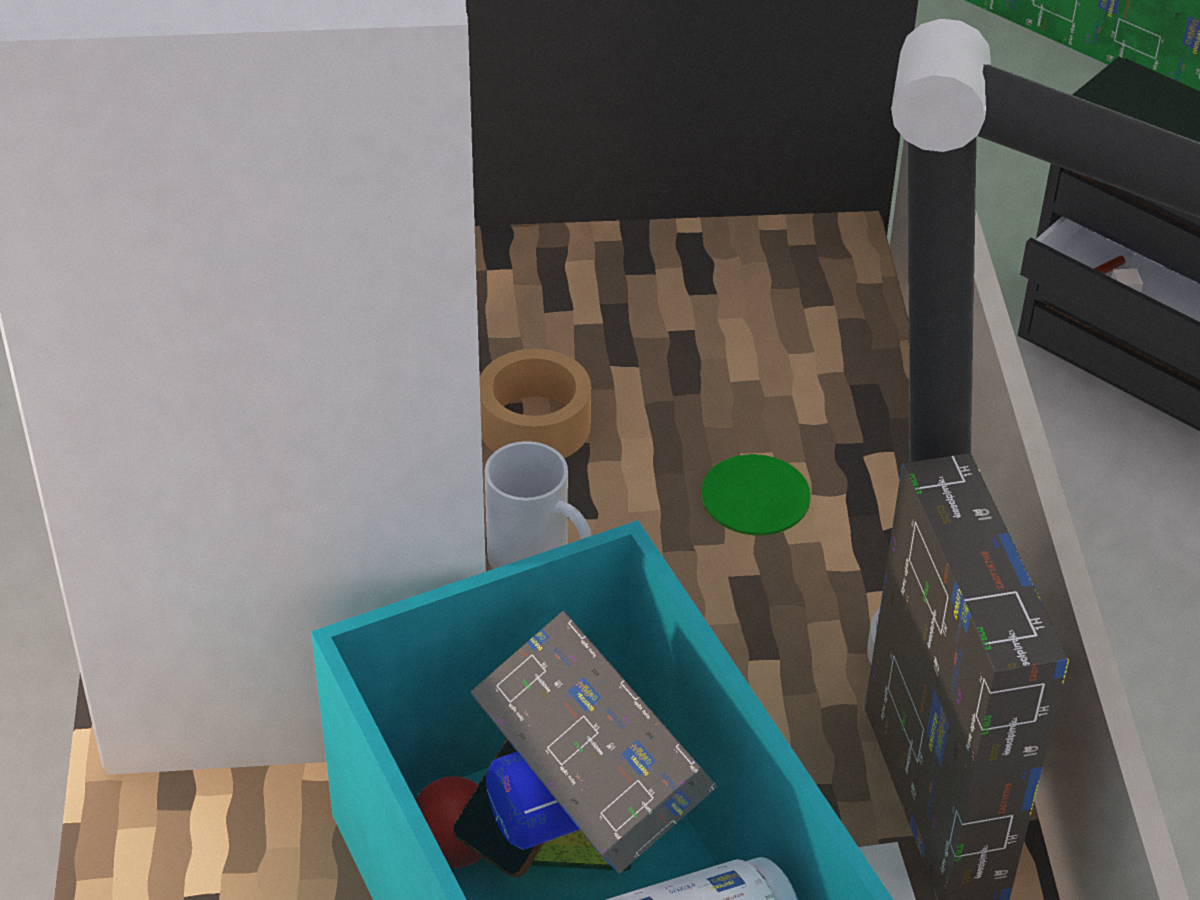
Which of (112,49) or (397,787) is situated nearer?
(112,49)

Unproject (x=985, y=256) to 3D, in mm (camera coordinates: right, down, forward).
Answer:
(344, -173, 2010)

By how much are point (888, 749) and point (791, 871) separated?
23.8cm

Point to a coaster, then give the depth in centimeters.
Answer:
(755,494), 200.8 centimeters

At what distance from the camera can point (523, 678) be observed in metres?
1.606

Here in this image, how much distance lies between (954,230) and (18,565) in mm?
1928

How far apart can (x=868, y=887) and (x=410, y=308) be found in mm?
479

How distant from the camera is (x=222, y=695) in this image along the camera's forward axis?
1.727m

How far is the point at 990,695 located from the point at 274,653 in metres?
0.540

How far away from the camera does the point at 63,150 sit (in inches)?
53.44

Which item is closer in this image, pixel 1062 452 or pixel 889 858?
pixel 889 858

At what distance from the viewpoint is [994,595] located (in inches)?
61.02

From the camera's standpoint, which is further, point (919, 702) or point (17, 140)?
point (919, 702)

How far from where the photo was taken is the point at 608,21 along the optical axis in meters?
2.118

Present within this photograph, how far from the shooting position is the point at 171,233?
4.622 ft

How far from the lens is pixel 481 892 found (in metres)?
1.706

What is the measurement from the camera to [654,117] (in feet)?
7.219

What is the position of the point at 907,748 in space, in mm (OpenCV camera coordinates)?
(237, 230, 1734)
